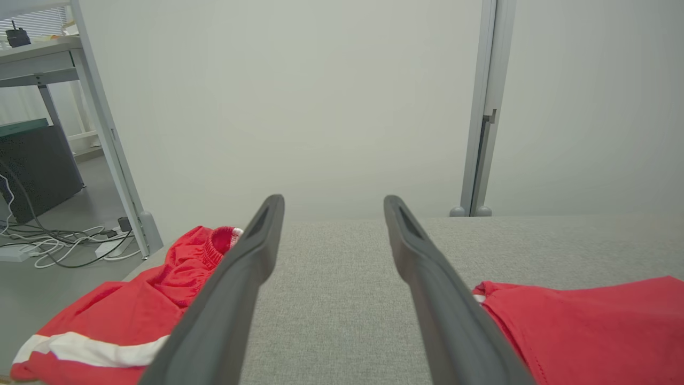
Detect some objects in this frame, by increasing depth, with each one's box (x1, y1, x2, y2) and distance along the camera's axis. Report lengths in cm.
- red cloth garment: [11, 226, 242, 385], 22.7 cm
- white partition panel: [485, 0, 684, 215], 61.4 cm
- white partition panel: [80, 0, 482, 241], 65.4 cm
- white power strip: [95, 237, 134, 258], 103.7 cm

